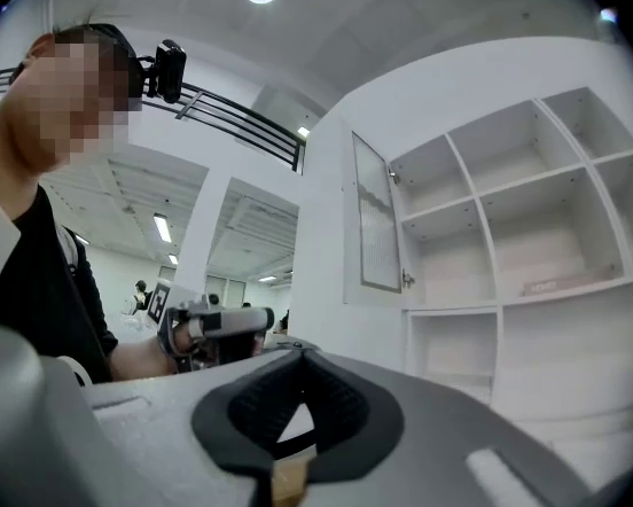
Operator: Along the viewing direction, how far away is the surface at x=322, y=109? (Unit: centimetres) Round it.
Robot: The surface at x=322, y=109 appears at a camera distance of 300 centimetres.
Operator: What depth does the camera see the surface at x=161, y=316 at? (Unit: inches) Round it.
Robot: The distance from the camera to the surface at x=161, y=316 is 6 inches.
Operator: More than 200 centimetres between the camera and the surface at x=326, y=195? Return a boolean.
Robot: False
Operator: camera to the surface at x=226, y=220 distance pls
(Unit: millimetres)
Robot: The distance from the camera to the surface at x=226, y=220 is 2542 millimetres.
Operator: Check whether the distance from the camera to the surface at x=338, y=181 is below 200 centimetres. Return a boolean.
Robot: True
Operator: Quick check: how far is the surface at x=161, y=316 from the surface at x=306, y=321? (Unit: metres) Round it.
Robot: distance from the surface at x=161, y=316 to the surface at x=306, y=321 is roughly 1.24 metres
